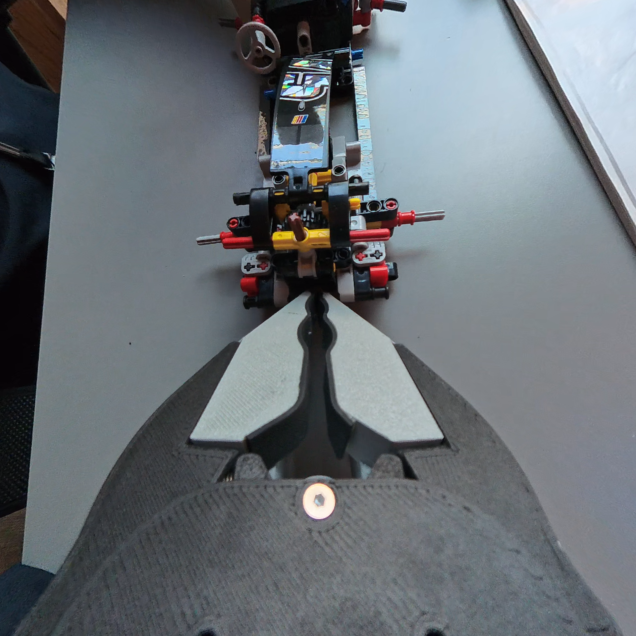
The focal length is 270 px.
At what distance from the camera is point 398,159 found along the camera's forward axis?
0.546 ft

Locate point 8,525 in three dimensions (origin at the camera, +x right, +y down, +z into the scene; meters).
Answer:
(-0.988, 0.661, 0.851)

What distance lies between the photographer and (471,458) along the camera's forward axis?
0.061m

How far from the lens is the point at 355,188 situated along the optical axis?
0.118 meters

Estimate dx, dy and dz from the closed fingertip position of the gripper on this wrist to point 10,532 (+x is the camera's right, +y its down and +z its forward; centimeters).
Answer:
(-96.3, 68.6, 68.3)

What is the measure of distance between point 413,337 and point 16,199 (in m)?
0.299

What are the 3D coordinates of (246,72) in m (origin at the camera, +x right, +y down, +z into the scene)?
(-0.054, -0.186, 0.202)

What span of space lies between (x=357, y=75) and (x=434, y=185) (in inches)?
3.65

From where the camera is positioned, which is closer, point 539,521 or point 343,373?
point 539,521

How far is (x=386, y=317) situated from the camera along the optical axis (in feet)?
0.481

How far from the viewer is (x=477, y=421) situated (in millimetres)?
69

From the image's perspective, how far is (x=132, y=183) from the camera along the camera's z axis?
195 mm

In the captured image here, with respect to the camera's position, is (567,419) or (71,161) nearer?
(567,419)

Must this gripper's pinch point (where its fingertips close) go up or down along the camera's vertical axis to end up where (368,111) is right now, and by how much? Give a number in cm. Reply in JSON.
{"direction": "up", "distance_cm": 11.7}

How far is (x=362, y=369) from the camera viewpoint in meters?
0.085

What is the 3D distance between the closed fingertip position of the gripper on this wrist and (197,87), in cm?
19.5

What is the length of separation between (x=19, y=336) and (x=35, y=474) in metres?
0.123

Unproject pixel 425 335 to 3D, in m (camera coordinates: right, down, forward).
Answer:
(0.057, 0.009, 0.141)

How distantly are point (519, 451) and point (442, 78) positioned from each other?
8.84 inches

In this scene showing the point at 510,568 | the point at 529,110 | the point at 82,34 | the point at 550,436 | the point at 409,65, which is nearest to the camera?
the point at 510,568

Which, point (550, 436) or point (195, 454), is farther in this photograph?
point (550, 436)

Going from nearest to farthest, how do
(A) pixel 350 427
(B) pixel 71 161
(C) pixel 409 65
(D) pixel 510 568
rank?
(D) pixel 510 568 → (A) pixel 350 427 → (C) pixel 409 65 → (B) pixel 71 161

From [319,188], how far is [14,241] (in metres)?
0.240

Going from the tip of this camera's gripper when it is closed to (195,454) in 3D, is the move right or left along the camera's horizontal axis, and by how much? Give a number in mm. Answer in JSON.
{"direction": "left", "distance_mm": 28}

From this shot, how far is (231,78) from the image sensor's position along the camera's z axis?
20.2 centimetres

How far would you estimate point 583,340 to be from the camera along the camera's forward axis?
0.130m

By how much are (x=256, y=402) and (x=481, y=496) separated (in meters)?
0.055
